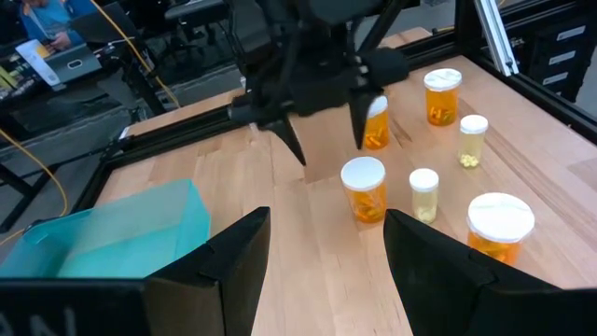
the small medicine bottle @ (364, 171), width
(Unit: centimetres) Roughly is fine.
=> That'd be about 4 centimetres.
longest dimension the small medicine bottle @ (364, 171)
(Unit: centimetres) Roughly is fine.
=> Approximately 8 centimetres.
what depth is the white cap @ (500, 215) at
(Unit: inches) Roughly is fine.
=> I'd estimate 9 inches.
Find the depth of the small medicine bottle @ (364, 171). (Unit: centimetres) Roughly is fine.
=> It's about 32 centimetres away.
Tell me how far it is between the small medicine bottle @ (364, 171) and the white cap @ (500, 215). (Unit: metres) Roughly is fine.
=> Close to 0.13 metres.
